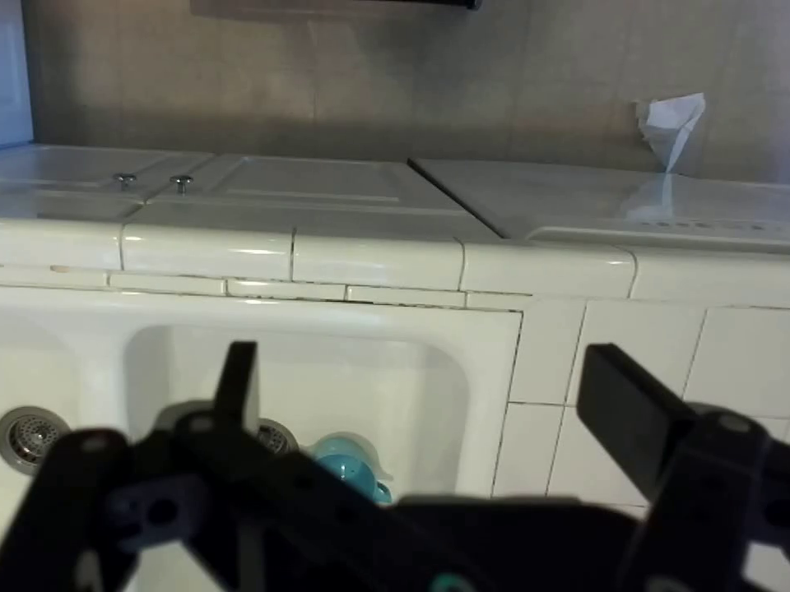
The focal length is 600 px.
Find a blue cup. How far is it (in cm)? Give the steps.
Location: (341, 455)
Endpoints: (320, 441), (389, 490)
Size in the image = √((389 - 320)² + (490 - 441)²) = 85 px
Actual size ≈ 11.4 cm
Distance = focal length × actual size / size in the image = 600 × 11.4 / 85 = 80.5 cm
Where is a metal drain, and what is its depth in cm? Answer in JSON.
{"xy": [30, 426], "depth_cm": 88.5}
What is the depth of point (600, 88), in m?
1.136
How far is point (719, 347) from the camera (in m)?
0.572
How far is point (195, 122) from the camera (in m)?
1.191
